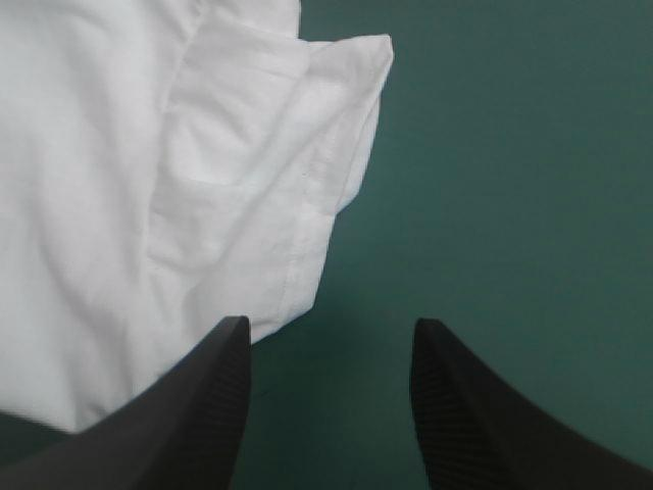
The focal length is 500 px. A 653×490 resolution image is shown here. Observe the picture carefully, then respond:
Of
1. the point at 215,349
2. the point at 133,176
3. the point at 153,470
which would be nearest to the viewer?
the point at 153,470

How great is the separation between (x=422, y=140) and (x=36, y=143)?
0.613 feet

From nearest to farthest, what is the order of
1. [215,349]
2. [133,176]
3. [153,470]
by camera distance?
[153,470], [215,349], [133,176]

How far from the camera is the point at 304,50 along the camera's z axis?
25.7 centimetres

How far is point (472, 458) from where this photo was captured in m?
0.078

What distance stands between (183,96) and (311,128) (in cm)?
6.3

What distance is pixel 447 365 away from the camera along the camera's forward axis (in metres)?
0.095

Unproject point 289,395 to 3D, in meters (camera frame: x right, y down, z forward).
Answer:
(-0.017, 0.082, 0.238)

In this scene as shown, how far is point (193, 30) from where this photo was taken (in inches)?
9.98

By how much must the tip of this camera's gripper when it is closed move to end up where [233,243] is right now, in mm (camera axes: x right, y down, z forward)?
(-46, -22, 119)

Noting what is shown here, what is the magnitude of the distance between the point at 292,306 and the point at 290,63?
121 millimetres

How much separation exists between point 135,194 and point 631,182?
246mm

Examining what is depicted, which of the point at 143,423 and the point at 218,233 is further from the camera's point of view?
the point at 218,233

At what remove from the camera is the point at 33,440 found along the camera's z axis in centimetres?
22.9

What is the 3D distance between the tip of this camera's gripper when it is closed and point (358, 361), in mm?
125

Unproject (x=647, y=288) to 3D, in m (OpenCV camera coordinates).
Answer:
(0.159, 0.033, 0.251)

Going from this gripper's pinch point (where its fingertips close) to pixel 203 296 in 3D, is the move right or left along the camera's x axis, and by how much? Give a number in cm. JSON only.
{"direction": "left", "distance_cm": 5.9}

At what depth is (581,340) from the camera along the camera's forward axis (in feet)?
0.807

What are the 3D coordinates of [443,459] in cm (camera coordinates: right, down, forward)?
(2.2, 4.5, 9.6)

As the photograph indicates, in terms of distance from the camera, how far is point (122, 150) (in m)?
0.239

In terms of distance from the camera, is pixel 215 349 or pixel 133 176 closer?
pixel 215 349

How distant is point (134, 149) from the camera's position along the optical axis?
239 millimetres

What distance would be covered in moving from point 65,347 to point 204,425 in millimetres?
174

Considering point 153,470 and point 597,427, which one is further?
point 597,427

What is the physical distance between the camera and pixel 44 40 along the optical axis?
0.818 feet

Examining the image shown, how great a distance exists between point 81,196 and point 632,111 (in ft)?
0.913

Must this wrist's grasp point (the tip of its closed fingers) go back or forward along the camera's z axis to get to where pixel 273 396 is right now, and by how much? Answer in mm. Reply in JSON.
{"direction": "forward", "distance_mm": 115}
